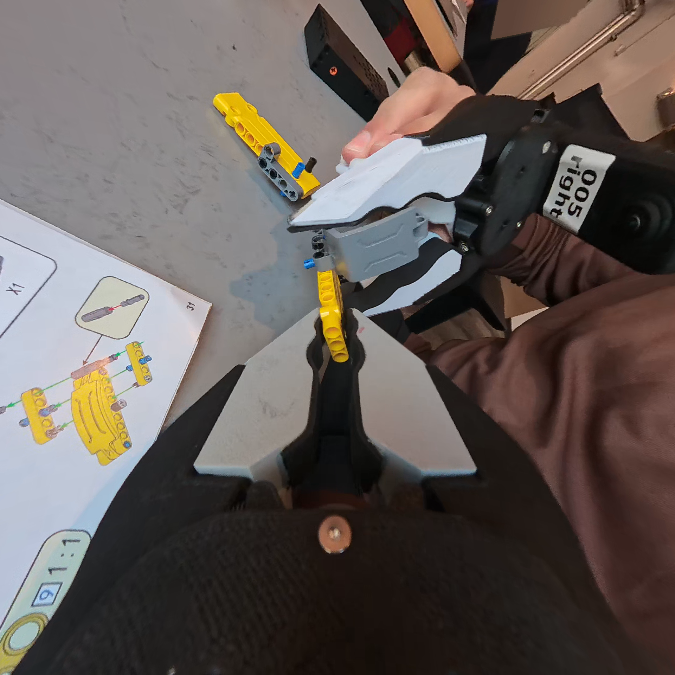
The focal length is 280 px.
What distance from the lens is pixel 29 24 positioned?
114mm

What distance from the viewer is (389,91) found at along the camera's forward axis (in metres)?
0.418

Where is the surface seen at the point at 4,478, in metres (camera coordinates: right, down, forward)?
(-0.088, 0.037, 0.075)

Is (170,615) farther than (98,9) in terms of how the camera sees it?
No

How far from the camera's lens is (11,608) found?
2.79 inches

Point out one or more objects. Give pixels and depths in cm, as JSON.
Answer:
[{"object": "blue pin", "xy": [308, 263], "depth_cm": 14.5}, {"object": "grey panel", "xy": [372, 248], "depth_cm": 12.4}, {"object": "yellow holed beam", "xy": [330, 292], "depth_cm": 12.6}, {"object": "dark grey link", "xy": [278, 176], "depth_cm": 17.1}, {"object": "open instruction booklet", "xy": [91, 365], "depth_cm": 9.5}, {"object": "table", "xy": [128, 91], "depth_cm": 13.5}]

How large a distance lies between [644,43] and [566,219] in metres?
6.305

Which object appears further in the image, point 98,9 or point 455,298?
point 455,298

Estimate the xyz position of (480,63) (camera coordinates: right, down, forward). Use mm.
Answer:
(844, -1612, 1668)

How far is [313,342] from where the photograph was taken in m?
0.106

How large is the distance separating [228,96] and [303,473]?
0.693ft

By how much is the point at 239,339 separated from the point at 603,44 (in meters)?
6.931

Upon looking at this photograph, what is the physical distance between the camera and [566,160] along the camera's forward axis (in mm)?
157

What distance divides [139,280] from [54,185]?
43 mm

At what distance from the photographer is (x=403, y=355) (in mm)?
99

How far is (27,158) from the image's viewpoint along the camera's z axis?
0.101 m

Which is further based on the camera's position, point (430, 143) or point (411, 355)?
point (430, 143)

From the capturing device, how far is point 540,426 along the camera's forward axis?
233 mm
